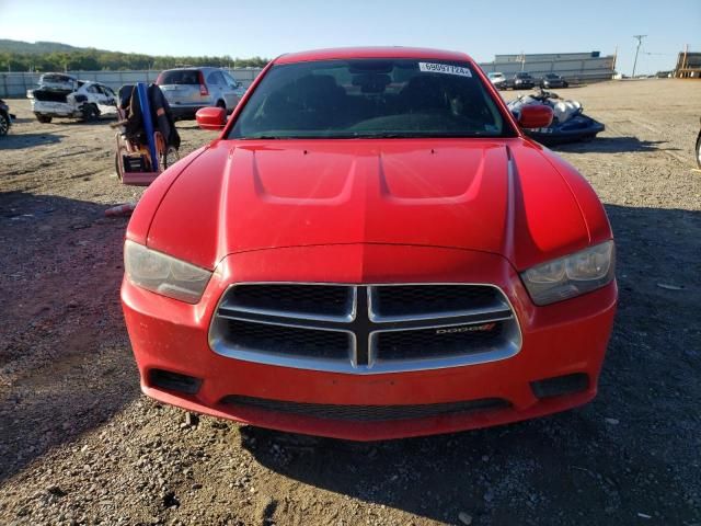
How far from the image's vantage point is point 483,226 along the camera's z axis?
6.26ft

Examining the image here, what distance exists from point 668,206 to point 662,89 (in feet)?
97.2

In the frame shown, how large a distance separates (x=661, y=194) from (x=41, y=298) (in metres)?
6.78

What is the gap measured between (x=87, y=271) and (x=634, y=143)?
1067cm

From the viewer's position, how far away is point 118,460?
2.14 m

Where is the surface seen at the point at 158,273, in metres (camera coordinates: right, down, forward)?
(-0.72, 0.04, 1.96)

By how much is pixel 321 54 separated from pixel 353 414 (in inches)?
104

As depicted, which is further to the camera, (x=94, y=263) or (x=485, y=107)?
(x=94, y=263)

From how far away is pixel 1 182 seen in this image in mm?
8000

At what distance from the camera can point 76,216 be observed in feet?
19.4

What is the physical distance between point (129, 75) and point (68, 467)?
43.0 m

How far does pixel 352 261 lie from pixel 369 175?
623 mm

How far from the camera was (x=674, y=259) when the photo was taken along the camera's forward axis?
4359 millimetres

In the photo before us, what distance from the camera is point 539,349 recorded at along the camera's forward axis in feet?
5.91

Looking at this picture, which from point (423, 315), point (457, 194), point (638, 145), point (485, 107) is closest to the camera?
point (423, 315)

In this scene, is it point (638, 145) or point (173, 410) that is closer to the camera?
point (173, 410)

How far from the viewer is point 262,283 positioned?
5.75ft

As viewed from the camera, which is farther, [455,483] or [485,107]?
[485,107]

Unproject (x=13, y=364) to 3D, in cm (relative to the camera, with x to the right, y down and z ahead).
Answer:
(-184, 55, 288)

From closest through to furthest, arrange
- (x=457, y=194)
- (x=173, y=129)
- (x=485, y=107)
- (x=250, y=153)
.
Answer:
1. (x=457, y=194)
2. (x=250, y=153)
3. (x=485, y=107)
4. (x=173, y=129)

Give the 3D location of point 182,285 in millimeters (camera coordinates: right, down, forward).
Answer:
(-608, 81, 1902)

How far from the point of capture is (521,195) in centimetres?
212

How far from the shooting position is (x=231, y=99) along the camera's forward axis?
52.5 feet
